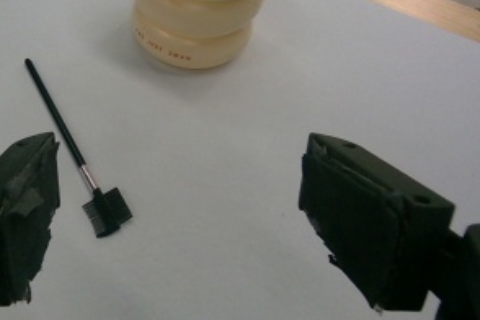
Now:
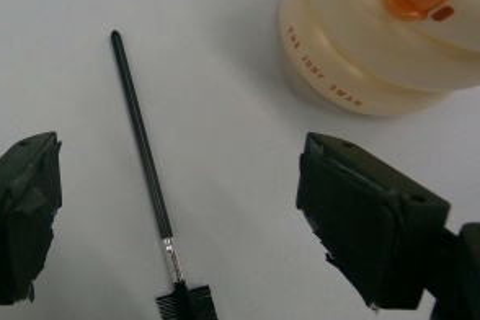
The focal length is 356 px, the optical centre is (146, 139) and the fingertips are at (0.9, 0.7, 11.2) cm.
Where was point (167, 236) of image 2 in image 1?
[82, 163]
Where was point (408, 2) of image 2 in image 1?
out of view
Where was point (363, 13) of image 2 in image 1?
out of view
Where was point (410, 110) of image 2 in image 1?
[235, 53]
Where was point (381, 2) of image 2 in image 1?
out of view
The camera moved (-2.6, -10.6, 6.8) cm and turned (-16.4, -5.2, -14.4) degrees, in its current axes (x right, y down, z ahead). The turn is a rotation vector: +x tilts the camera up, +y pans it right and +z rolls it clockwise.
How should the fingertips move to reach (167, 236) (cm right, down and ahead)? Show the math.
Same point in image 1: (82, 163)
Lens distortion: small
With the camera's turn undone = (82, 163) rotated by (16.4, 5.2, 14.4) degrees = (122, 48)
Shift in y = 48 - 236 = -188 px
Pixels from centre = 48 - 139 = -91 px
Depth = (focal length * move down - pixels from centre * move ahead) / shift = (356 * (-10.6) - (-91) * 6.8) / (-188) = (-3773.6 - (-618.8)) / (-188) = -3154.8 / (-188) = 16.8 cm
Right of the camera = (x - centre x) * depth / focal length = (167 - 146) * 16.8 / 356 = 1.0 cm
Down from the camera = (y - centre y) * depth / focal length = (236 - 139) * 16.8 / 356 = 4.6 cm
Offset = (right, down, depth) - fingertips = (1.0, 4.6, 16.8) - (0.9, 0.7, 11.2) = (0.1, 3.9, 5.6) cm
Between the fingers? no
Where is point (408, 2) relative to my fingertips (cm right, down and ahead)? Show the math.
Same point in image 1: out of view, so can't triangulate
Depth ~ 12.1 cm
Right of the camera = (x - centre x) * depth / focal length = (408 - 146) * 12.1 / 356 = 8.9 cm
Down from the camera = (y - centre y) * depth / focal length = (2 - 139) * 12.1 / 356 = -4.7 cm
Offset = (right, down, depth) - fingertips = (8.9, -4.7, 12.1) - (0.9, 0.7, 11.2) = (8.0, -5.4, 0.9) cm
Between the fingers? no
